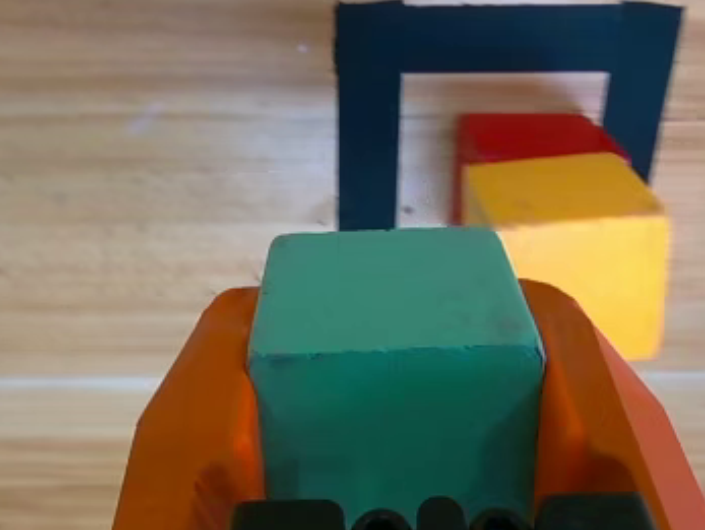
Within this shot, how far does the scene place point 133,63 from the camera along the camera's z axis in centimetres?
23.7

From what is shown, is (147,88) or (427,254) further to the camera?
(147,88)

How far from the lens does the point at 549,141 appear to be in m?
0.226

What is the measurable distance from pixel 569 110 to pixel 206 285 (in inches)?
5.16

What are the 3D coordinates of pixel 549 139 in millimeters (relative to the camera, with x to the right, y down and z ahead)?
(56, -36, 228)

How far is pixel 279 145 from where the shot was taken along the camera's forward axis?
250 millimetres

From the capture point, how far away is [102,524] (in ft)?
1.044

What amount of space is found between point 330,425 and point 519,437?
2.7 cm

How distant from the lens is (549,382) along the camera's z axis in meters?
0.108

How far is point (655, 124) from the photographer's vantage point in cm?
25.2

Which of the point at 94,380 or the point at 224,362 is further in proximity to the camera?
the point at 94,380

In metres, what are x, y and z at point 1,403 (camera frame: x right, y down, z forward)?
(-0.129, 0.051, 0.289)

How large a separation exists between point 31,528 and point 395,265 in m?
0.258

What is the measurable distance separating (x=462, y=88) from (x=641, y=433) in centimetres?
16.4

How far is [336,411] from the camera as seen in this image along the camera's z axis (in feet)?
0.362

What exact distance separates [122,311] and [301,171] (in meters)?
0.080

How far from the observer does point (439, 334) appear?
10.9cm

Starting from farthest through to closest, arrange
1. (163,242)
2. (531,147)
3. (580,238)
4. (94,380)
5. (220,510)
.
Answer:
(94,380) → (163,242) → (531,147) → (580,238) → (220,510)

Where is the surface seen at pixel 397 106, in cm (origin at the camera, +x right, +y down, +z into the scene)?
(1.4, -4.9, 24.6)

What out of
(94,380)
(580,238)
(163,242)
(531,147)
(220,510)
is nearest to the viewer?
(220,510)

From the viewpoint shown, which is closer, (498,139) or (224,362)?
(224,362)

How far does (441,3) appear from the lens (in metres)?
0.233

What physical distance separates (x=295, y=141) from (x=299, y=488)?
15.1cm
